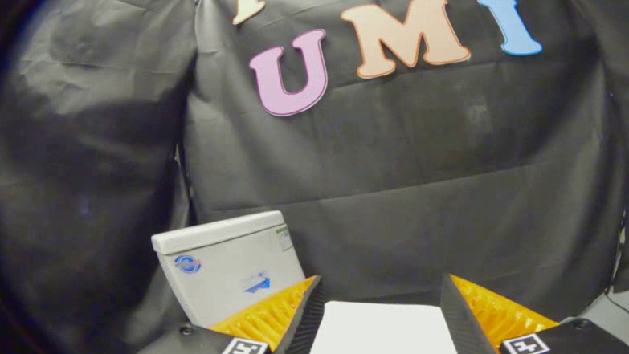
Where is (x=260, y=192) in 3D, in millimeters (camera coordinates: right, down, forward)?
(-180, 56, 860)

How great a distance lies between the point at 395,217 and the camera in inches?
26.97

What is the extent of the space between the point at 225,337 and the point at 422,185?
0.664m

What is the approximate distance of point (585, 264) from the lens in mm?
443

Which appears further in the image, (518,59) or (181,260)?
(518,59)

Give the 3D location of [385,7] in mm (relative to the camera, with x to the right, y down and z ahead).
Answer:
(170, -600, 629)

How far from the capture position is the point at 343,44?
2.303ft

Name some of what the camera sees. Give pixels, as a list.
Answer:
- white glossy plastic toilet lid (384,350)

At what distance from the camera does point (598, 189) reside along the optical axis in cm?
42.8

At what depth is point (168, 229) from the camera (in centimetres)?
79.0

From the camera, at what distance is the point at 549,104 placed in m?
0.486

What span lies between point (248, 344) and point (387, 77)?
2.423ft

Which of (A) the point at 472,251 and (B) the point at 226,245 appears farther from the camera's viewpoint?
(A) the point at 472,251

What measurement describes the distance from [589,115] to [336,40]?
829mm

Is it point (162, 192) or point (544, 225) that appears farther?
point (162, 192)

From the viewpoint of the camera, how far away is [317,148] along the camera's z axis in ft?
2.559

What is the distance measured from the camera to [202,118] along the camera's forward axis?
935mm

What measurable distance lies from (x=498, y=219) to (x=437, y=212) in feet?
0.587
